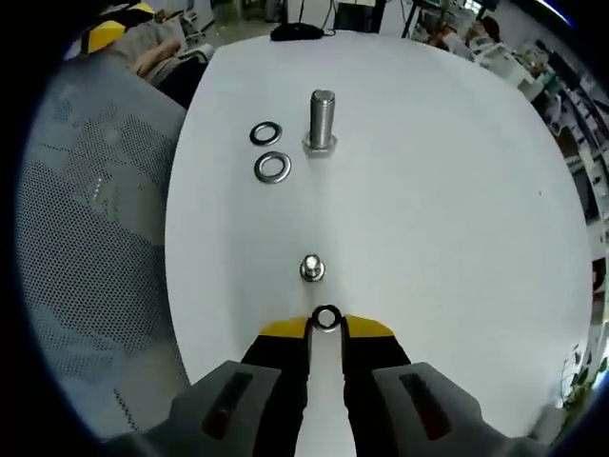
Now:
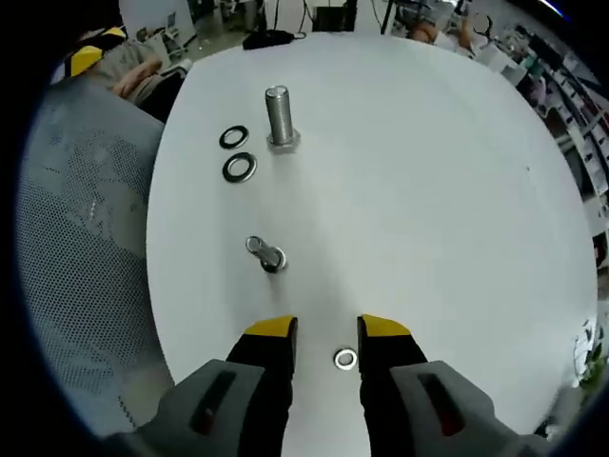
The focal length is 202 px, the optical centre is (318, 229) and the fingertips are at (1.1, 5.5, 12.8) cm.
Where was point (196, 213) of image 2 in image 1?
[222, 210]
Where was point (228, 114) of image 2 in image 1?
[258, 108]
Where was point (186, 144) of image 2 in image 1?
[212, 134]
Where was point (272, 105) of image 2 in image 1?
[317, 109]
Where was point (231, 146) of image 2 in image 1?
[263, 142]
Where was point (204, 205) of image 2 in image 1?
[231, 202]
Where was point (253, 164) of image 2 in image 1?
[287, 165]
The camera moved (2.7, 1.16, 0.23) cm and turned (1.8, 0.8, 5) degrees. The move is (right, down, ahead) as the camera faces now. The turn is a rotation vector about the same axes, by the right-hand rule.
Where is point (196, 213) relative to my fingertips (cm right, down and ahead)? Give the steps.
Match in image 1: (222, 210)
Lens distortion: too large to triangulate
Estimated depth: about 17.3 cm
Right of the camera: about -12.0 cm
Down from the camera: about -1.5 cm
From the fingertips = (right, down, depth) - fingertips = (-12.0, -1.5, 17.3) - (1.1, 5.5, 12.8) = (-13.1, -7.0, 4.5) cm
Between the fingers? no
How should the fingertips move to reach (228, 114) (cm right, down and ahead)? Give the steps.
Match in image 1: (258, 108)
Lens distortion: too large to triangulate
Estimated depth: about 21.5 cm
Right of the camera: about -11.7 cm
Down from the camera: about -15.1 cm
From the fingertips = (right, down, depth) - fingertips = (-11.7, -15.1, 21.5) - (1.1, 5.5, 12.8) = (-12.8, -20.6, 8.7) cm
Between the fingers? no
